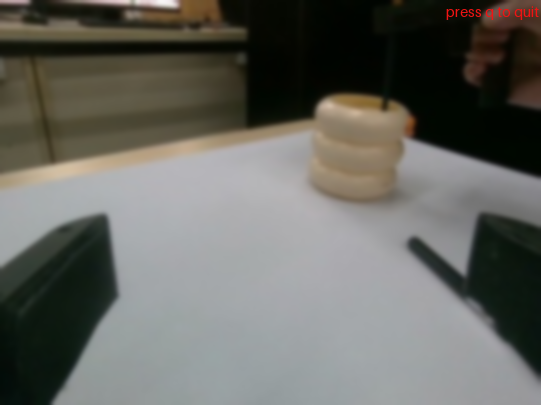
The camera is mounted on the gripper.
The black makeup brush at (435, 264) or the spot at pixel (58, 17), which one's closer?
the black makeup brush at (435, 264)
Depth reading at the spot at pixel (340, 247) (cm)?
32.9 centimetres
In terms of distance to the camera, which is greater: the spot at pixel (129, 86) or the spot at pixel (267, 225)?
the spot at pixel (129, 86)
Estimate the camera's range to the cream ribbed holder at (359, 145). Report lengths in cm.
38.3 centimetres
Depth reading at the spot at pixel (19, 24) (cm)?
124.7 centimetres
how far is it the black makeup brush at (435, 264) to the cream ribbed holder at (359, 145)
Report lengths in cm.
14.0 centimetres
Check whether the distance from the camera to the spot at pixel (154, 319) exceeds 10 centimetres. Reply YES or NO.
YES
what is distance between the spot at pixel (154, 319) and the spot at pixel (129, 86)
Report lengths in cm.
147.7 centimetres
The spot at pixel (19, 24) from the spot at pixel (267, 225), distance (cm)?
142.0 centimetres
